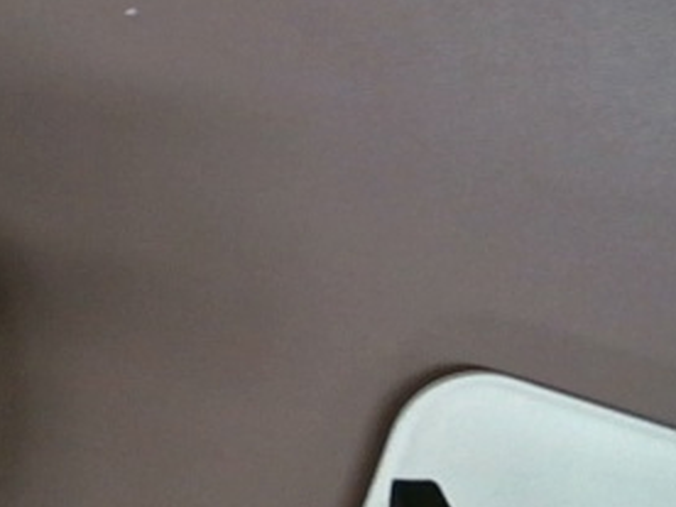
Q1. I want to know how far the spot at column 446, row 162 is from the camera. [centimetres] No need to be exact. Leave out the unit.
A1. 35

Q2. What's the distance to the spot at column 177, row 13 from the camera position? [centimetres] No need to be exact. Leave out the unit.
A2. 34

Q3. What distance is the spot at column 508, row 91 from the camera at? [centimetres] No need to be exact. Leave out the unit.
A3. 35

Q4. What's the camera's distance to the spot at column 429, row 246? [centimetres] No need to be exact. Leave out the unit.
A4. 36

Q5. How far is the spot at column 37, row 67 from me, looking through this camera? [centimetres] No need to be exact. Leave out the unit.
A5. 34

Q6. What is the depth value of the spot at column 202, row 388? [centimetres] No need to be exact. Leave out the unit.
A6. 37

Q7. Depth reading at the spot at column 25, row 55? [centimetres] No need to be exact. Leave out the unit.
A7. 34

